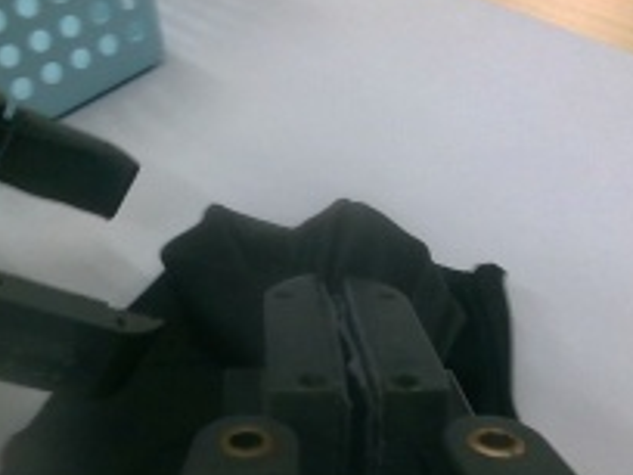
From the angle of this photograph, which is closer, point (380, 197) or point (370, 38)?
point (380, 197)

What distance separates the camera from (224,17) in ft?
1.188

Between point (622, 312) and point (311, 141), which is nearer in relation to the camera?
point (622, 312)

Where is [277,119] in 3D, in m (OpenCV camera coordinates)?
(-0.017, -0.051, 0.297)

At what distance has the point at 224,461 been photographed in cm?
6.6

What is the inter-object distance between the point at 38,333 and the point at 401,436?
89 millimetres

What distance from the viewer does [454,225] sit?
0.810 ft

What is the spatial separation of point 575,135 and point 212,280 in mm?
156

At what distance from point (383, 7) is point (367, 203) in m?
0.144

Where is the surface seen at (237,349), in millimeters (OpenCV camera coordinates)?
(-25, 35, 208)

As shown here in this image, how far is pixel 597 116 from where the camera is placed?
11.21 inches

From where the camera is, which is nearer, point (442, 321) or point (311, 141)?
point (442, 321)

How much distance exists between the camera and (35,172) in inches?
7.93

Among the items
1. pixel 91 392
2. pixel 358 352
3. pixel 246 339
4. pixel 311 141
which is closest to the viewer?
pixel 358 352

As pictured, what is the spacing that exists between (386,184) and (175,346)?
103 mm

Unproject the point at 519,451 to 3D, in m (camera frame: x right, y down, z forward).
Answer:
(0.021, 0.022, 0.070)

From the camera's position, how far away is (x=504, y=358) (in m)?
0.204

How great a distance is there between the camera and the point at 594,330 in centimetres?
21.3

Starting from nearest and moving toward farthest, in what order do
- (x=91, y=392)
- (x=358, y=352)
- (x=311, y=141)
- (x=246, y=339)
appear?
(x=358, y=352) → (x=91, y=392) → (x=246, y=339) → (x=311, y=141)

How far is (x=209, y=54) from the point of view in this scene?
0.338 metres

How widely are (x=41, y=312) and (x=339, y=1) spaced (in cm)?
27.6

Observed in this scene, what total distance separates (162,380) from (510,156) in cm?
15.8

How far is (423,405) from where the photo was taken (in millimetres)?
78
